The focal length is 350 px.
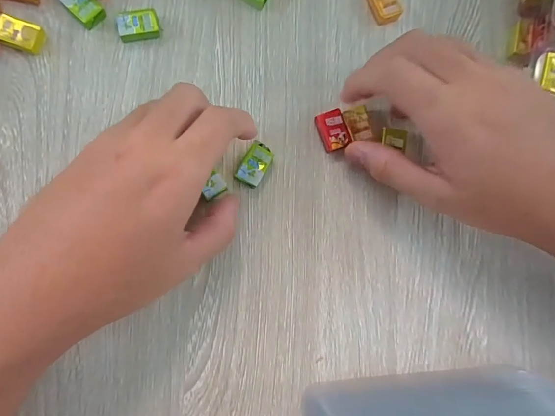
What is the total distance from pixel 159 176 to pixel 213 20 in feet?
0.48

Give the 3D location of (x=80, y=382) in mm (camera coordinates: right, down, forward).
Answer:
(-118, 105, 203)

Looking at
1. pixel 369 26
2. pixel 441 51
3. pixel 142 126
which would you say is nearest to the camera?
pixel 142 126

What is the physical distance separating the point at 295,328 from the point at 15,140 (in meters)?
0.21

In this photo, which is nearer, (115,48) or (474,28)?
(115,48)

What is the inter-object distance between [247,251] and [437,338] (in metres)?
0.14

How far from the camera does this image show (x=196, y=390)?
212 millimetres

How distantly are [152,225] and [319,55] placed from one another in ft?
0.57

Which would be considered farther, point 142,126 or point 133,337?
point 133,337

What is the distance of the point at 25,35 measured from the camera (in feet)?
0.69

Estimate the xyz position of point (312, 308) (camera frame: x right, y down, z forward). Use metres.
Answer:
(0.022, 0.065, 0.230)

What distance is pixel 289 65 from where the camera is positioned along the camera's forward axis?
0.25 metres

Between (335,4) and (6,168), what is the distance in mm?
250

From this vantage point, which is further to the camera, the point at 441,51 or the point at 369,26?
the point at 369,26

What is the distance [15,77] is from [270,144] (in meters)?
0.17

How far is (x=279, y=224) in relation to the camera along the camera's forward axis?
234mm

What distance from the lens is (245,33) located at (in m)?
0.25

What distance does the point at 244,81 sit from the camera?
9.51 inches

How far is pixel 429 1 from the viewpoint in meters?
0.27

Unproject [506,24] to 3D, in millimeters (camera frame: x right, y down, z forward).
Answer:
(168, -136, 279)

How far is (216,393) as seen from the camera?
21.4cm

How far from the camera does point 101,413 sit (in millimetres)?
203

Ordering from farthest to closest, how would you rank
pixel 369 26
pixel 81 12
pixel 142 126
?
pixel 369 26 > pixel 81 12 > pixel 142 126
